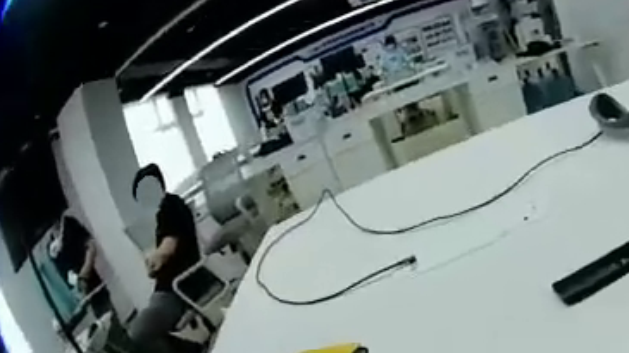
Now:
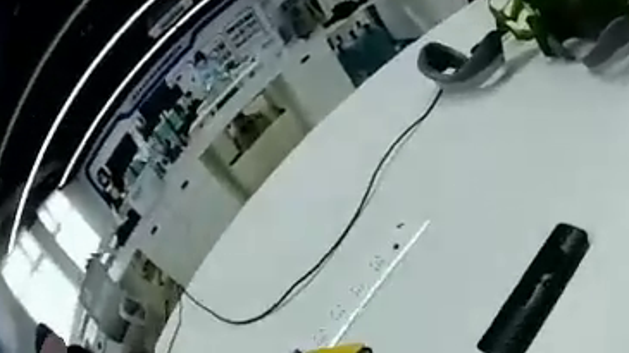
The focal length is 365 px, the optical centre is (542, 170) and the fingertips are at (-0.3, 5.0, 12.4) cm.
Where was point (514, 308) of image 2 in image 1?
[590, 271]
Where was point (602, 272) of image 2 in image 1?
out of view
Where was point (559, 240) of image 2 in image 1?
out of view
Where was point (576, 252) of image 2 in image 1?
out of view
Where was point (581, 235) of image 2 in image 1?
out of view
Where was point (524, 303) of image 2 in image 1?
[599, 270]
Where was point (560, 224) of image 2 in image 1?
out of view
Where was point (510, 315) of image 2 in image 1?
[585, 275]
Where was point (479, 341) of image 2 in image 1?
[555, 283]
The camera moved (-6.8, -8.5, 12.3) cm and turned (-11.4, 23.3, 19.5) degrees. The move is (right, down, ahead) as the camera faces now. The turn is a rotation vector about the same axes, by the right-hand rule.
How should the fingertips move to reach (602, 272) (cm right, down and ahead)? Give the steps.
Match in image 1: out of view, so can't triangulate
Depth: about 32.6 cm
Right of the camera: about 5.6 cm
Down from the camera: about 9.5 cm
Offset = (right, down, depth) - fingertips = (5.6, 9.5, 32.6) - (-0.3, 5.0, 12.4) = (5.9, 4.5, 20.2) cm
Between the fingers? no
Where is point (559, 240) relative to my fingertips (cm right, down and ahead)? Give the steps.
Match in image 1: out of view, so can't triangulate
Depth: about 35.0 cm
Right of the camera = (x - centre x) * depth / focal length = (559 - 542) * 35.0 / 365 = 1.6 cm
Down from the camera = (y - centre y) * depth / focal length = (240 - 170) * 35.0 / 365 = 6.7 cm
Offset = (right, down, depth) - fingertips = (1.6, 6.7, 35.0) - (-0.3, 5.0, 12.4) = (1.9, 1.7, 22.6) cm
Between the fingers? no
